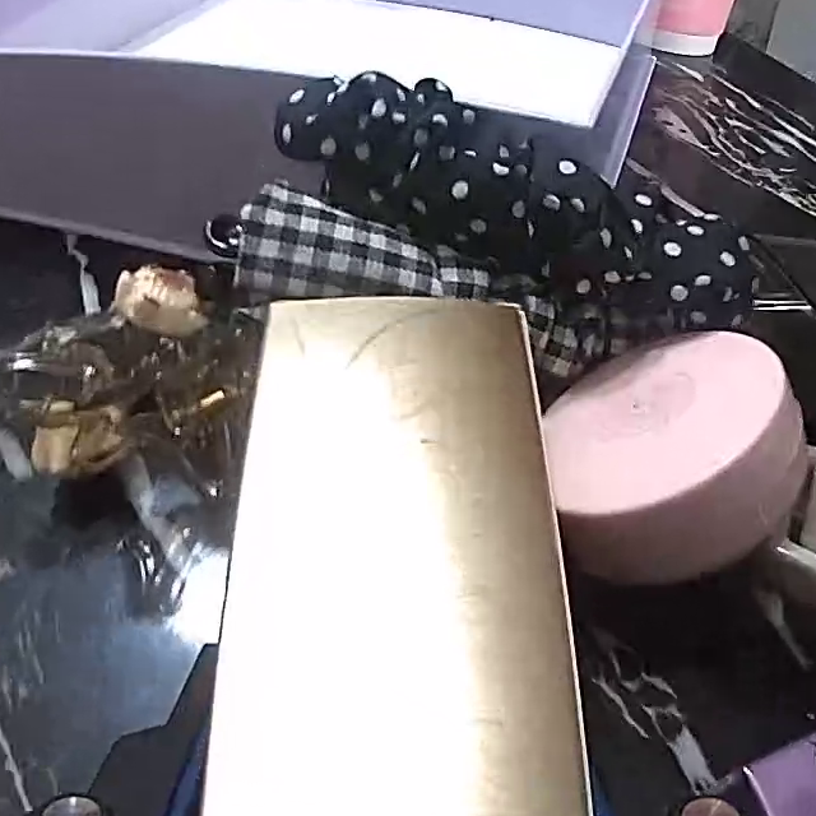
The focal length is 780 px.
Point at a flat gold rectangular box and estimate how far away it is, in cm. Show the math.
Location: (400, 598)
Edge pixels: (225, 612), (569, 612)
Span in the image = 569 - 225 = 344 px
Actual span ≈ 4.3 cm
Distance from the camera = focal length · actual span / span in the image = 780 · 4.3 / 344 = 9.8 cm
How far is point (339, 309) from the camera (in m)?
0.129
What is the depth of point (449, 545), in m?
0.101
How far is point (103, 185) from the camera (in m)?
0.192
